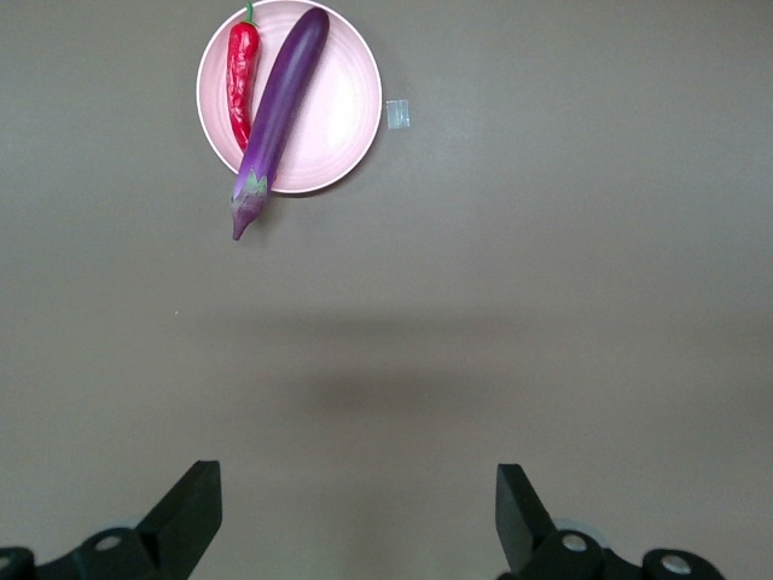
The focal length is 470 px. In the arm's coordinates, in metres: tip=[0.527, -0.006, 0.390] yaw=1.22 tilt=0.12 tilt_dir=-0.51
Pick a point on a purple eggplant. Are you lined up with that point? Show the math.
Purple eggplant: pixel (298, 54)
Where the gripper would land: (387, 280)
Offset right in the image ≈ -0.085 m
Offset up in the image ≈ 0.242 m
Image right, in the arm's axes = (cos(yaw), sin(yaw)) = (cos(1.22), sin(1.22)) = (0.344, 0.939)
Image up, in the arm's axes = (-sin(yaw), cos(yaw)) = (-0.939, 0.344)
Move = offset right × image right + offset up × image up = -0.085 × (0.344, 0.939) + 0.242 × (-0.939, 0.344) = (-0.256, 0.003) m
Goal = tip + move = (0.527, -0.006) + (-0.256, 0.003) = (0.271, -0.003) m
Length of the move = √((-0.256)² + 0.003²) = 0.256 m
Lined up (within 0.02 m)? 0.256 ≥ 0.02, so no
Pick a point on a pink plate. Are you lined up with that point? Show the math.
Pink plate: pixel (336, 123)
Where the gripper would land: (387, 280)
Offset right in the image ≈ -0.053 m
Offset up in the image ≈ 0.178 m
Image right, in the arm's axes = (cos(yaw), sin(yaw)) = (cos(1.22), sin(1.22)) = (0.344, 0.939)
Image up, in the arm's axes = (-sin(yaw), cos(yaw)) = (-0.939, 0.344)
Move = offset right × image right + offset up × image up = -0.053 × (0.344, 0.939) + 0.178 × (-0.939, 0.344) = (-0.185, 0.011) m
Goal = tip + move = (0.527, -0.006) + (-0.185, 0.011) = (0.342, 0.005) m
Length of the move = √((-0.185)² + 0.011²) = 0.185 m
Lined up (within 0.02 m)? 0.185 ≥ 0.02, so no
